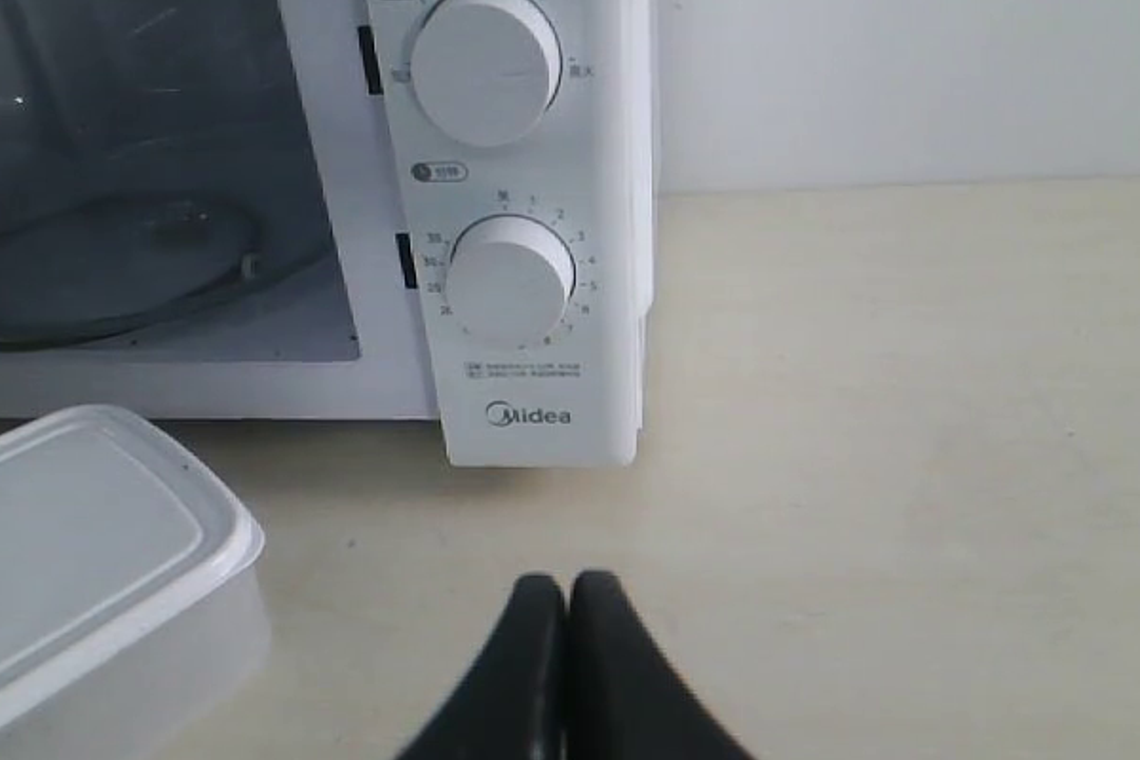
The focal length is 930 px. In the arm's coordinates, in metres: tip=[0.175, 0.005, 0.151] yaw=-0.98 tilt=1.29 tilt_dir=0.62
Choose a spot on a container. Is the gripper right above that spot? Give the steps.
Container: at (84, 582)
Going straight down, the gripper lands: below the picture
Offset right in the picture ≈ -0.168 m
Offset up in the picture ≈ 0.133 m
Picture right, in the arm's axes = (cos(yaw), sin(yaw)) = (cos(-0.98), sin(-0.98)) = (0.557, -0.830)
Picture up, in the arm's axes = (-sin(yaw), cos(yaw)) = (0.830, 0.557)
Move = offset right · picture right + offset up · picture up = -0.168 · (0.557, -0.830) + 0.133 · (0.830, 0.557) = (0.017, 0.214) m
Target = tip + move = (0.175, 0.005) + (0.017, 0.214) = (0.192, 0.219) m
Length of the move = √(0.017² + 0.214²) = 0.215 m
Lined up (within 0.02 m)? 0.215 ≥ 0.02, so no
